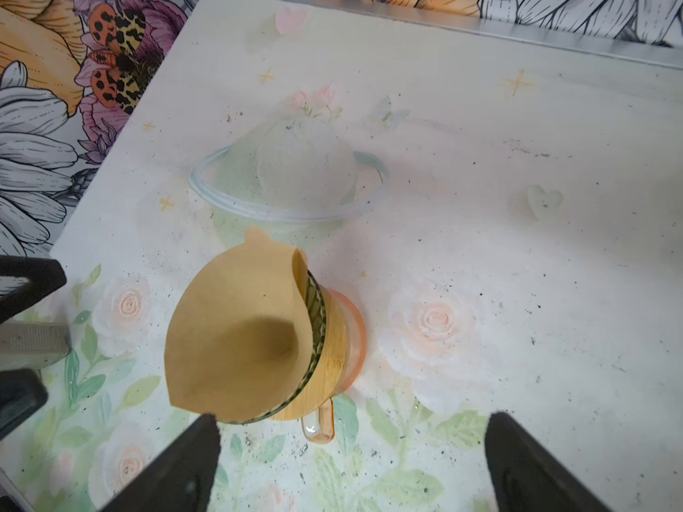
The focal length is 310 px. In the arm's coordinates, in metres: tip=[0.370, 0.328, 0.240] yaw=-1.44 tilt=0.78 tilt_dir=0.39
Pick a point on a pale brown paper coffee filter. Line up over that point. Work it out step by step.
Pale brown paper coffee filter: pixel (238, 338)
Where the gripper would land: (406, 373)
Gap right in the image ~ -0.104 m
Gap up in the image ~ 0.028 m
Image right, in the arm's axes = (cos(yaw), sin(yaw)) = (cos(-1.44), sin(-1.44)) = (0.130, -0.991)
Image up, in the arm's axes = (-sin(yaw), cos(yaw)) = (0.991, 0.130)
Move = gap right * image right + gap up * image up = -0.104 * (0.130, -0.991) + 0.028 * (0.991, 0.130) = (0.014, 0.107) m
Target = tip + move = (0.370, 0.328) + (0.014, 0.107) = (0.384, 0.435) m
Length of the move = sqrt(0.014**2 + 0.107**2) = 0.108 m
Lined up before moving (within 0.02 m)? 0.108 >= 0.02, so no
